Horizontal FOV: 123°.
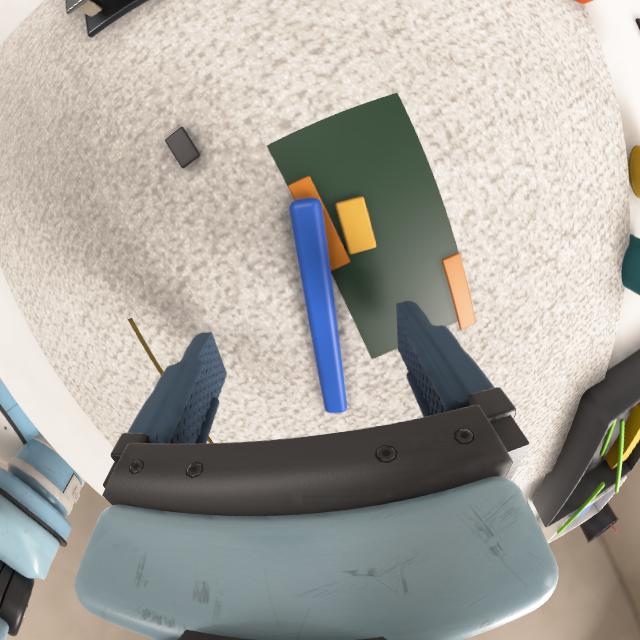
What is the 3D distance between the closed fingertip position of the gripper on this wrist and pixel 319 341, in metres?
0.016

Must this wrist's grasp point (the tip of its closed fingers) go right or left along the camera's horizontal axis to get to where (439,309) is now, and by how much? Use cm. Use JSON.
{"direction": "right", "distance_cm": 7.9}

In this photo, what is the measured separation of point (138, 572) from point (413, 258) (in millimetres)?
169

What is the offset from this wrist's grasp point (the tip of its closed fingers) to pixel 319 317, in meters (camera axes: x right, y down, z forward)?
(0.007, -0.012, 0.007)

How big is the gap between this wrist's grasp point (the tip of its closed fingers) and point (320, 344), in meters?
0.017

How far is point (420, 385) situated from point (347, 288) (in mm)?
69

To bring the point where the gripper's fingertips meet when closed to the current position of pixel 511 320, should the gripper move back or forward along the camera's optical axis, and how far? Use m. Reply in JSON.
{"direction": "forward", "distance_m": 0.022}

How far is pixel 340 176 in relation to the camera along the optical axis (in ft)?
0.445

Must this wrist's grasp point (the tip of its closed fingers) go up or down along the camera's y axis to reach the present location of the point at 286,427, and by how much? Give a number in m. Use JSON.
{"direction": "down", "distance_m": 0.068}

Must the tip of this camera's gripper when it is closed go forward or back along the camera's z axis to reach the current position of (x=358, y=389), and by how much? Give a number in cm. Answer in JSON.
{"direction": "forward", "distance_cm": 4.1}

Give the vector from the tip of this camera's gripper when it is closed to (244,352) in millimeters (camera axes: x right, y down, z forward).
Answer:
(-39, 9, 25)

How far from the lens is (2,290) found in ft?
0.520

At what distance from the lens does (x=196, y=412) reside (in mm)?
114

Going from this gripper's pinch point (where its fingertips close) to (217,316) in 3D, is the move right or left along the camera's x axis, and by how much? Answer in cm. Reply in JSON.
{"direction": "left", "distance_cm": 5.3}

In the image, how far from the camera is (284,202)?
14.1 centimetres

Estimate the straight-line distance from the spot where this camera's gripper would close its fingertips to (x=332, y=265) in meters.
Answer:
0.042

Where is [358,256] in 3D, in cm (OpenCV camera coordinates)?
(2.0, -3.4, 15.4)

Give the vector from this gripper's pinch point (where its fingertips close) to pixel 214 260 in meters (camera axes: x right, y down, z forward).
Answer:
(-0.050, -0.043, -0.001)

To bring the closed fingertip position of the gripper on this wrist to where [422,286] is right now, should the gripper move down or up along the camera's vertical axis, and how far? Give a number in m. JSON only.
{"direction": "up", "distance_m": 0.030}

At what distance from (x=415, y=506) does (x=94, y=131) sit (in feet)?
0.707
